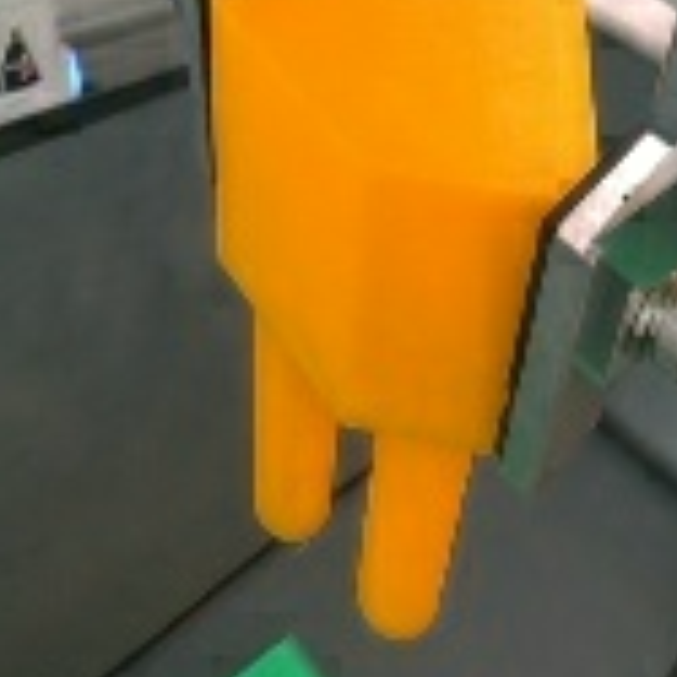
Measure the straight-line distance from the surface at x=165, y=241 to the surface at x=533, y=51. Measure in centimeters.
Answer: 37.4
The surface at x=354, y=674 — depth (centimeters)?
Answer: 46.9
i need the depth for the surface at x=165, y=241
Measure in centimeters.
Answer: 48.5
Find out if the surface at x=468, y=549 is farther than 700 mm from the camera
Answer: no
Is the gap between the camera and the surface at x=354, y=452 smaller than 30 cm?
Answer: no
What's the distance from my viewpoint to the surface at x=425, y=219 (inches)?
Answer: 4.5
